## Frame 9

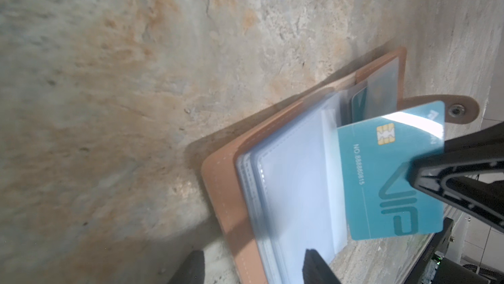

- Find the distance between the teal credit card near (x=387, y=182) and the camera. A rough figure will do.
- 138 millimeters
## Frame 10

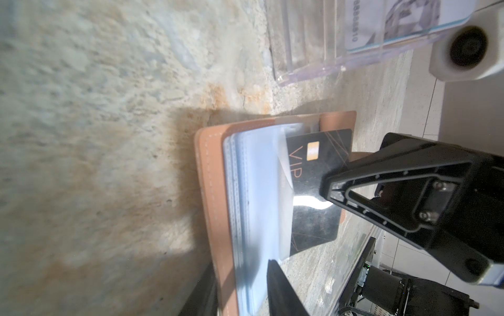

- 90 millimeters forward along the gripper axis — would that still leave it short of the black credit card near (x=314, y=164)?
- No
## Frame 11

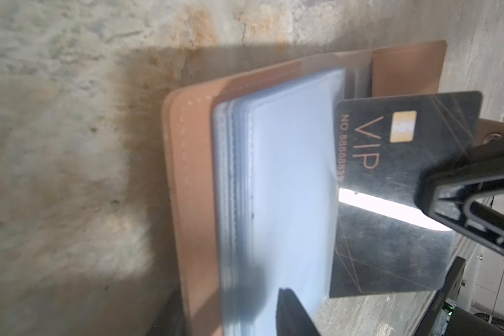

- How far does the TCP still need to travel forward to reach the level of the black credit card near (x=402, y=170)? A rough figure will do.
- 36 millimeters
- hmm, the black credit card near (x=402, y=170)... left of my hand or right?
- Right
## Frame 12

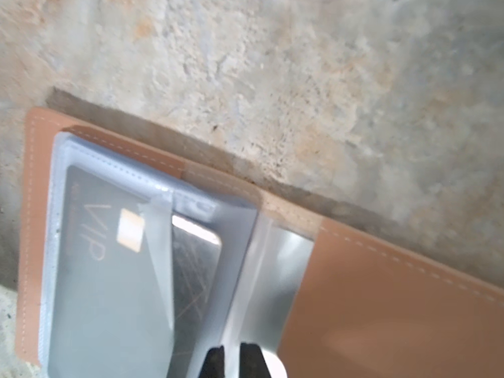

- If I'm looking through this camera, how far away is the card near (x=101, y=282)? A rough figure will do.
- 122 millimeters
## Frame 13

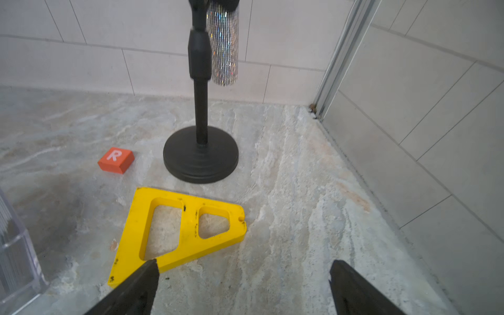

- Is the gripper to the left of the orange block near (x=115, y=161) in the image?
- No
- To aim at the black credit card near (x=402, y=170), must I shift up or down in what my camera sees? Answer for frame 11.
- Up
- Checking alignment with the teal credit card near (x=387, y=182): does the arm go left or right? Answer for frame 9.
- Right
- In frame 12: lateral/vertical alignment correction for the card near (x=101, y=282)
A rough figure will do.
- 46 millimeters to the left; 0 millimeters up
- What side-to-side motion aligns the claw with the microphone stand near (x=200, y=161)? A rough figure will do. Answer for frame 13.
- 61 millimeters to the left
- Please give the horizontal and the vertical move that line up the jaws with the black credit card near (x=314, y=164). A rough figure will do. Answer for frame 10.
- 46 millimeters to the right; 38 millimeters up
